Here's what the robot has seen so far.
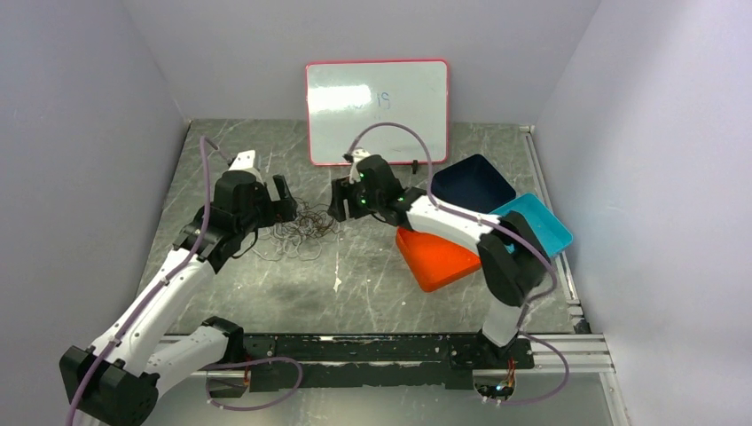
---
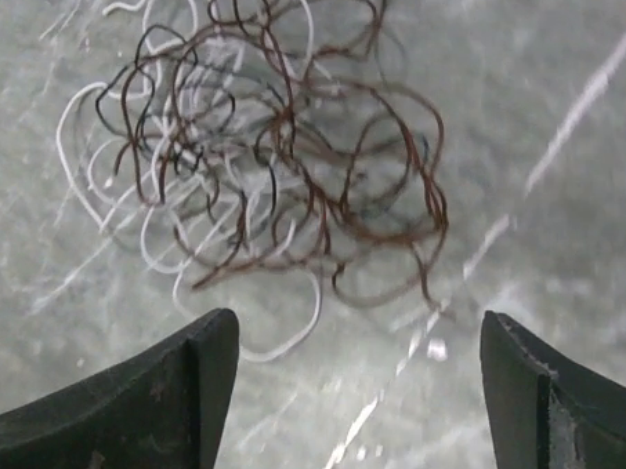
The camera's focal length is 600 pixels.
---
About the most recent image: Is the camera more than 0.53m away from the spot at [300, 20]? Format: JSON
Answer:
{"estimate": false}
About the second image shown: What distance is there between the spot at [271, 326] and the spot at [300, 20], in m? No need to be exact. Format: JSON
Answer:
{"estimate_m": 0.15}
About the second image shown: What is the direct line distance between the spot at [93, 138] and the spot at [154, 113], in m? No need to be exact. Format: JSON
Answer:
{"estimate_m": 0.04}
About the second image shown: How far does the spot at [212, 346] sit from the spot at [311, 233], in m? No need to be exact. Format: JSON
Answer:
{"estimate_m": 0.16}
